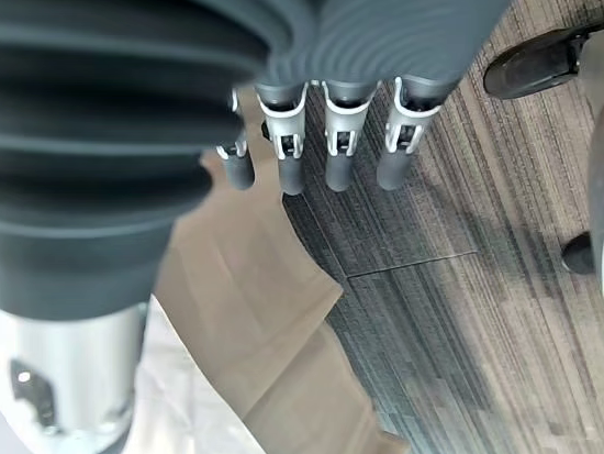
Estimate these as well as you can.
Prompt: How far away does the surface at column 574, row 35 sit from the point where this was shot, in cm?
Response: ~44.1 centimeters

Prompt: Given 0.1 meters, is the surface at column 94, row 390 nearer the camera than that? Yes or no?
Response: Yes

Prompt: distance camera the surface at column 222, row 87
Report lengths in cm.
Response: ~6.1 centimeters

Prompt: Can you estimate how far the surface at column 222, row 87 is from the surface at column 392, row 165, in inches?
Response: ~3.8 inches

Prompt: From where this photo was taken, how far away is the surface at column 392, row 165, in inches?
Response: ~5.7 inches

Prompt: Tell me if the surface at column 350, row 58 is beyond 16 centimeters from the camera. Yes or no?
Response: No

